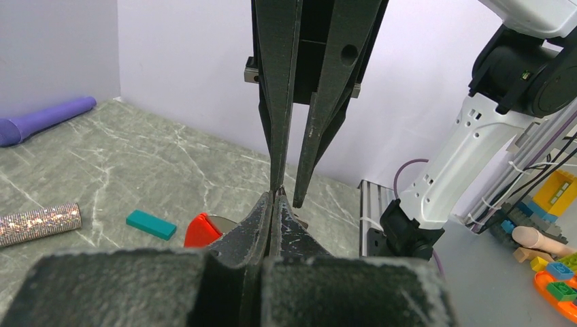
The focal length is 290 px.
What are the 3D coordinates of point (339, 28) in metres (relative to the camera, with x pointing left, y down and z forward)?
(-0.024, -0.062, 0.134)

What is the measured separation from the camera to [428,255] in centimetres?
45.0

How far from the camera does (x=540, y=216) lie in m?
0.737

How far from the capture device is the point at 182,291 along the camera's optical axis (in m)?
0.031

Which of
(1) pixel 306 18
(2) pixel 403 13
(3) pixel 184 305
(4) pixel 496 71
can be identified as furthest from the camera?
(2) pixel 403 13

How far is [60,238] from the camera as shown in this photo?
42.0cm

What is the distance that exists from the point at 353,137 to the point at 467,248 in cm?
36.1

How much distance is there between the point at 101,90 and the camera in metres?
0.747

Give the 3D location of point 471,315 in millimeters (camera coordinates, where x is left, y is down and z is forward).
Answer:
(-323, 263, 510)

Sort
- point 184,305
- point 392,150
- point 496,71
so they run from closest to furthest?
point 184,305
point 496,71
point 392,150

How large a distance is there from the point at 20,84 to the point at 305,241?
713 mm

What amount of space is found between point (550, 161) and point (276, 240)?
78.2 cm

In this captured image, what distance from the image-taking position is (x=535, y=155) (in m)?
0.624

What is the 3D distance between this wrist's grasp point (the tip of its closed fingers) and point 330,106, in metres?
0.054

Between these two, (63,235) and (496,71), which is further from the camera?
(63,235)

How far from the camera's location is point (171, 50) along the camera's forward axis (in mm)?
722

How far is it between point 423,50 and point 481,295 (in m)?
0.496

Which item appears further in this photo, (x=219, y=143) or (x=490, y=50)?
(x=219, y=143)

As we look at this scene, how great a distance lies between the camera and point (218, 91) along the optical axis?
748 mm

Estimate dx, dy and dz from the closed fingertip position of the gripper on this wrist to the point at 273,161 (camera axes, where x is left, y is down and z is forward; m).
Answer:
(0.001, -0.019, 0.005)

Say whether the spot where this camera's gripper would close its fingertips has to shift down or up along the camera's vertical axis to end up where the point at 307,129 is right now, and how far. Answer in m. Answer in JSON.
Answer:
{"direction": "up", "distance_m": 0.036}

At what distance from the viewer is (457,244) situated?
66.6cm

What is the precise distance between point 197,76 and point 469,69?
619 millimetres

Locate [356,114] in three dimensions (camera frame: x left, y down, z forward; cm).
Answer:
(-16.3, -12.2, 70.1)

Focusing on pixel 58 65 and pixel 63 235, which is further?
pixel 58 65

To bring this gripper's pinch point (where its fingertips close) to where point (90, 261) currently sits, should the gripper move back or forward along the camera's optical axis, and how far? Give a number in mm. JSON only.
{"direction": "back", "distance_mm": 116}

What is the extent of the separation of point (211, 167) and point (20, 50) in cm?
40.4
